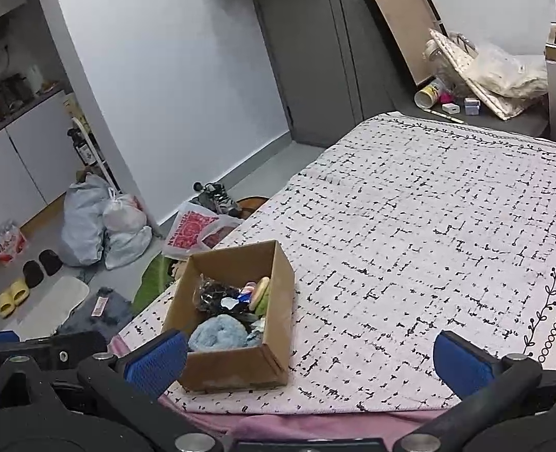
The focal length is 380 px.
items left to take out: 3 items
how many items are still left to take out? 3 items
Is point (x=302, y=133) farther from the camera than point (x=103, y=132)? yes
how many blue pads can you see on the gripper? two
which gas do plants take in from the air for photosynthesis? carbon dioxide
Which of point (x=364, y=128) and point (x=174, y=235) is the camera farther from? point (x=174, y=235)
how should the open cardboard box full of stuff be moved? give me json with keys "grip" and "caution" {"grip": "hold it by opposite sides or support it from underneath", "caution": "keep it upright so nothing falls out of the open top"}
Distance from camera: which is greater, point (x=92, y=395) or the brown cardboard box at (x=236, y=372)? the brown cardboard box at (x=236, y=372)
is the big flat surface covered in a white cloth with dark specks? yes, it is
